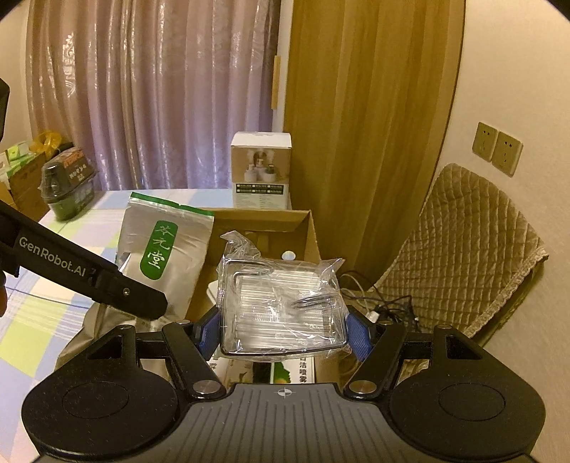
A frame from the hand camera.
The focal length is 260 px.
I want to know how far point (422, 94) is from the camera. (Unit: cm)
Looks like 60.4 centimeters.

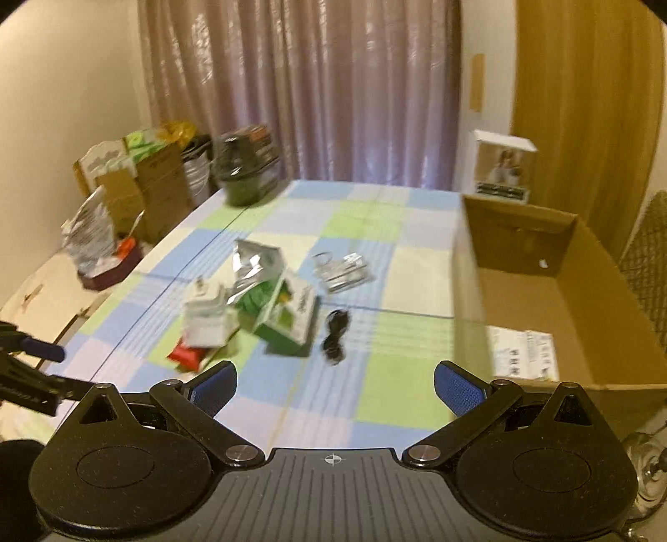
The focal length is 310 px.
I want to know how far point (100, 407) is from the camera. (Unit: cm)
Looks like 6.7 centimeters.

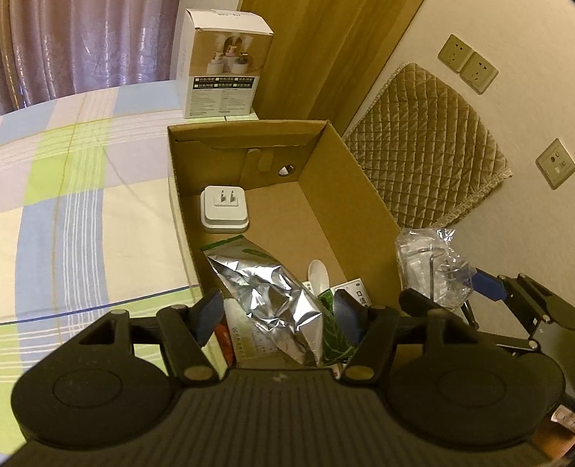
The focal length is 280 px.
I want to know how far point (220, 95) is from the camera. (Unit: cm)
Looks like 44.1 centimeters.

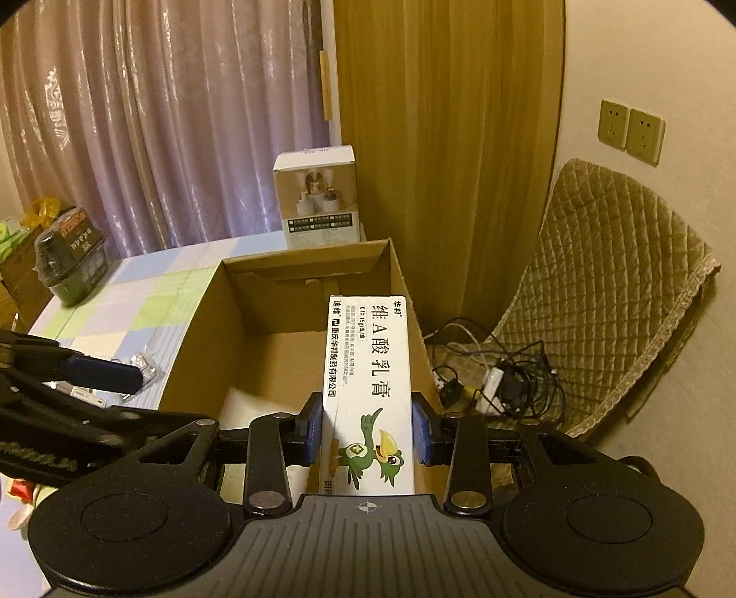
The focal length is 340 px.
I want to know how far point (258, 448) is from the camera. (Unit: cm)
Looks like 7.7 centimeters.

